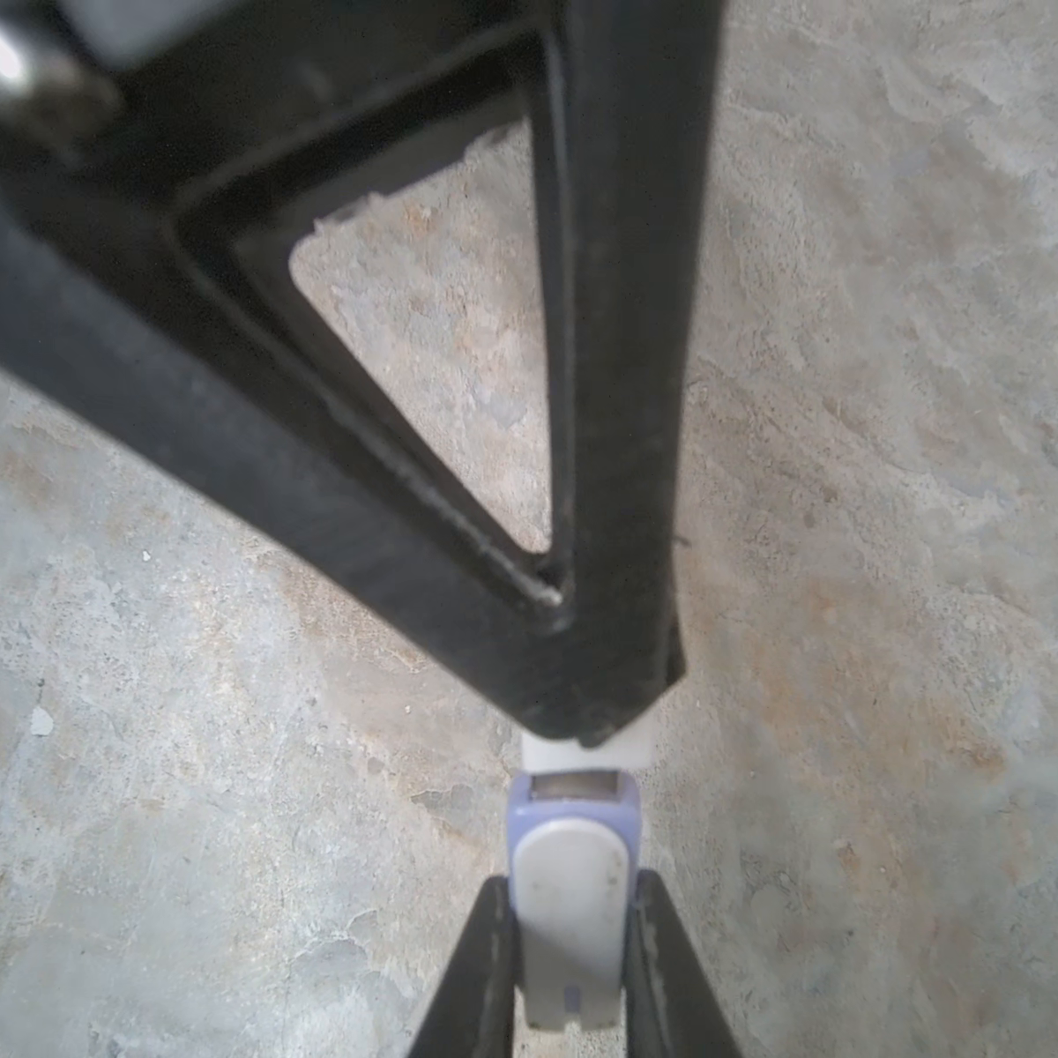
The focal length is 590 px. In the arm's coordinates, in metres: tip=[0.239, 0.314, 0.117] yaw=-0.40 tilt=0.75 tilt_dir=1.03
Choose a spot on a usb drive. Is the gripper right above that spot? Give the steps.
Usb drive: at (572, 826)
Going straight down, the gripper lands at: (572, 899)
Error right in the image: about -0.003 m
Error up in the image: about 0.012 m
Image right, in the arm's axes = (cos(yaw), sin(yaw)) = (cos(-0.40), sin(-0.40)) = (0.921, -0.389)
Image up, in the arm's axes = (-sin(yaw), cos(yaw)) = (0.389, 0.921)
Move = error right * image right + error up * image up = -0.003 * (0.921, -0.389) + 0.012 * (0.389, 0.921) = (0.002, 0.012) m
Target = tip + move = (0.239, 0.314) + (0.002, 0.012) = (0.241, 0.326) m
Distance to move = sqrt(0.002^2 + 0.012^2) = 0.012 m
Lined up (within 0.02 m)? 0.012 < 0.02, so yes
